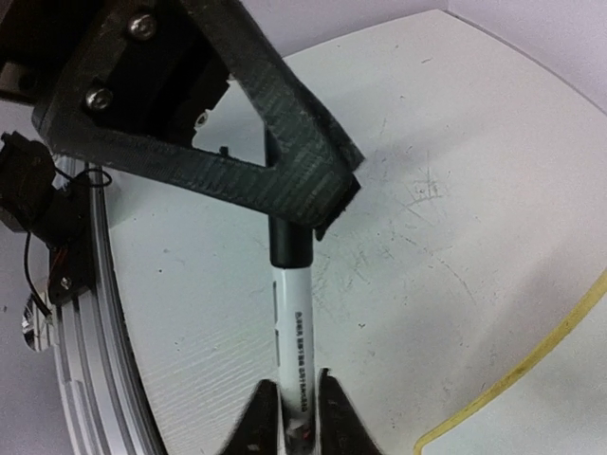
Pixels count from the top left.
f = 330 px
(1) In a straight line, how far is the yellow strip from the fingertips?
Options: 110 mm | 180 mm | 67 mm
Solution: 110 mm
(2) In a straight line, how far is the marker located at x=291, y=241 from the fingertips?
Options: 52 mm | 539 mm | 113 mm | 247 mm
Solution: 52 mm
